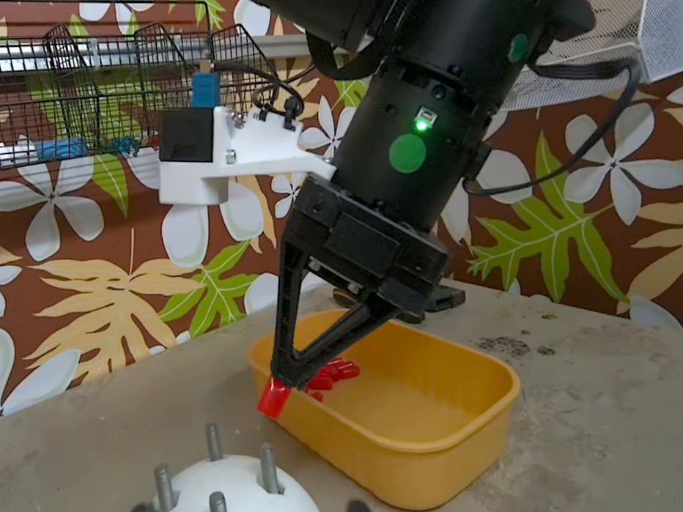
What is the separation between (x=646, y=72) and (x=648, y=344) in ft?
0.922

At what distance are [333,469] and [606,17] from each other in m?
0.617

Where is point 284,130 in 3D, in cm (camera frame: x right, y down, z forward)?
(-3.0, -5.8, 23.9)

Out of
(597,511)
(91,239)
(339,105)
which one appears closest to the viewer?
(597,511)

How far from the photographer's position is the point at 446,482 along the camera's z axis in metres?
0.391

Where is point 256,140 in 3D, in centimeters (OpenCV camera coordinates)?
(-4.4, -5.3, 23.7)

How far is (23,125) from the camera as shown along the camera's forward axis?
0.530m

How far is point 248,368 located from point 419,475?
29.5 cm

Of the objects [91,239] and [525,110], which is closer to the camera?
[91,239]

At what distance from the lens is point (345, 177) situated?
226 mm

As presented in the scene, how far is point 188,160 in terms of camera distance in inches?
9.08

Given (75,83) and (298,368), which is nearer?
(298,368)

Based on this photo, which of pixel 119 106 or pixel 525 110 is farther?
pixel 525 110

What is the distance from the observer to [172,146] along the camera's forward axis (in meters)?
0.231

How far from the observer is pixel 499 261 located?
2.939 ft

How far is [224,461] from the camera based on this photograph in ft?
0.905

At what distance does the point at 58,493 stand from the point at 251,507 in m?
0.285

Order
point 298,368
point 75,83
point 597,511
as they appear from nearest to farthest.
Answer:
1. point 298,368
2. point 597,511
3. point 75,83

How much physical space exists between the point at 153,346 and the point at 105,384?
12.1 cm

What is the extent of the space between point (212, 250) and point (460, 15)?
0.613 m

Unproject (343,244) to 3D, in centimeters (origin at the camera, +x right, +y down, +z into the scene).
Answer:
(-0.1, -0.5, 20.3)

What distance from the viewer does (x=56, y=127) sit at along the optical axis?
559 millimetres

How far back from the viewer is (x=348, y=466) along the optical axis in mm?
420
